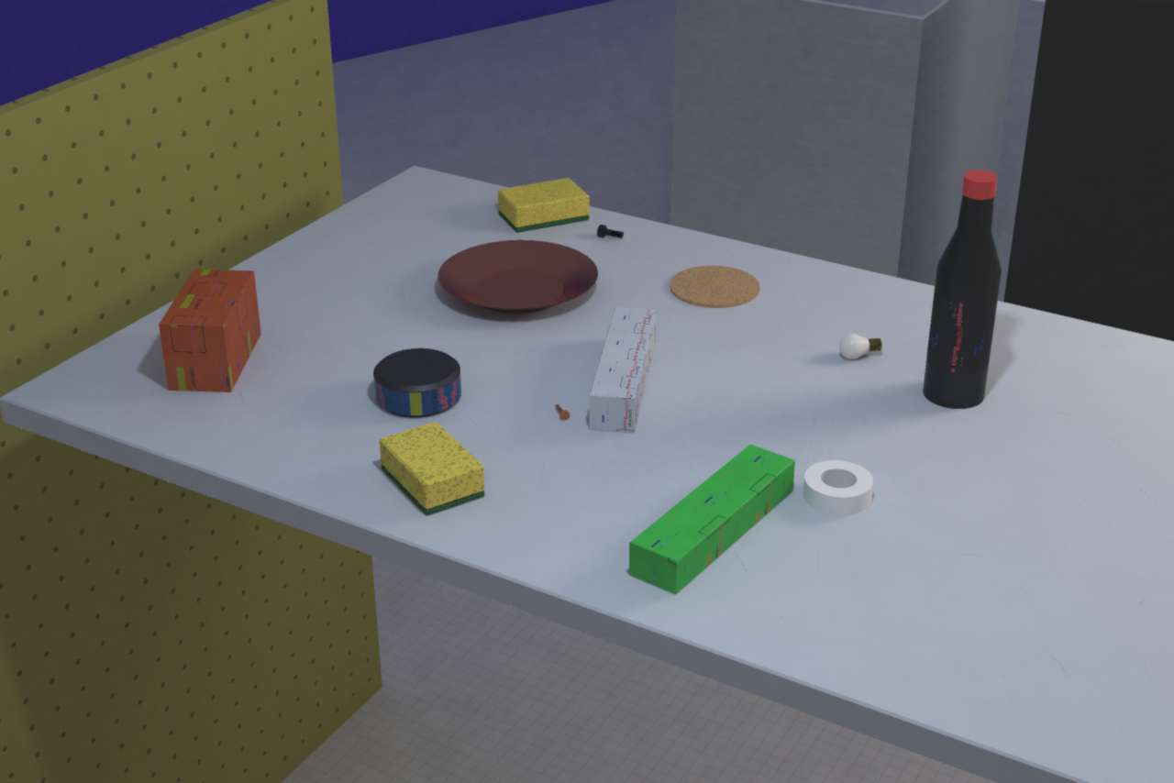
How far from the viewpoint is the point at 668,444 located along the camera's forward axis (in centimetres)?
155.1

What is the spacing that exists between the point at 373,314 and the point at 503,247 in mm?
188

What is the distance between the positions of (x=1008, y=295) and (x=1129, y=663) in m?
2.270

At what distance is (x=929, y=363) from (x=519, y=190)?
2.002ft

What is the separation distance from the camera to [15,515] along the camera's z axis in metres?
1.872

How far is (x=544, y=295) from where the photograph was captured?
5.951 ft

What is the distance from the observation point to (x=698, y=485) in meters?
1.489

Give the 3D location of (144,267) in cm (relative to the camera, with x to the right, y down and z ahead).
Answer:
(-52.4, -14.7, 195.3)

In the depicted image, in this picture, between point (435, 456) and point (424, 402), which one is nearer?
point (435, 456)

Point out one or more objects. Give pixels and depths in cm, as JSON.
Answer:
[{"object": "bolt", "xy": [608, 232], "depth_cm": 194.7}, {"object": "sponge", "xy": [432, 468], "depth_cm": 145.2}]

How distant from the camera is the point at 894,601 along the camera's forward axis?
133.8 cm

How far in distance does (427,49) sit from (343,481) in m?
4.236

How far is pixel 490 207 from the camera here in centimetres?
203.5

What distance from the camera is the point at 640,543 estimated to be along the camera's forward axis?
4.433ft

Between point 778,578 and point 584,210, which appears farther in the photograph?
point 584,210

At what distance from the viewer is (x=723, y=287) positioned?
6.008 ft

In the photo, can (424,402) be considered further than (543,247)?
No

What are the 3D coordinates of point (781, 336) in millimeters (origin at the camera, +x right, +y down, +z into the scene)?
(205, -58, 1738)
